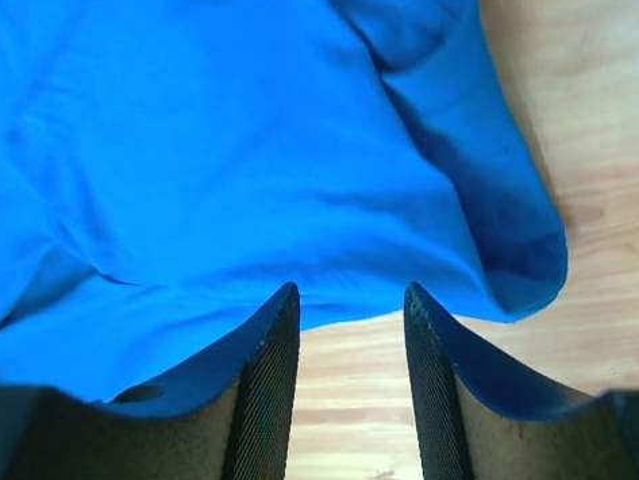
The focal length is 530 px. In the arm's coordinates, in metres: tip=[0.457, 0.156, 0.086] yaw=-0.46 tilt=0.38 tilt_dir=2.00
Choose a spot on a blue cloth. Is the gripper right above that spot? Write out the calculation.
Blue cloth: pixel (201, 103)
Where the gripper would land: (399, 192)
Offset right in the image ~ -0.077 m
Offset up in the image ~ 0.025 m
Image right, in the arm's axes = (cos(yaw), sin(yaw)) = (cos(-0.46), sin(-0.46)) = (0.896, -0.444)
Image up, in the arm's axes = (-sin(yaw), cos(yaw)) = (0.444, 0.896)
Move = offset right * image right + offset up * image up = -0.077 * (0.896, -0.444) + 0.025 * (0.444, 0.896) = (-0.058, 0.057) m
Target = tip + move = (0.457, 0.156) + (-0.058, 0.057) = (0.399, 0.213) m
Length of the move = sqrt((-0.058)**2 + 0.057**2) = 0.081 m
Lined up (within 0.02 m)? 0.081 >= 0.02, so no
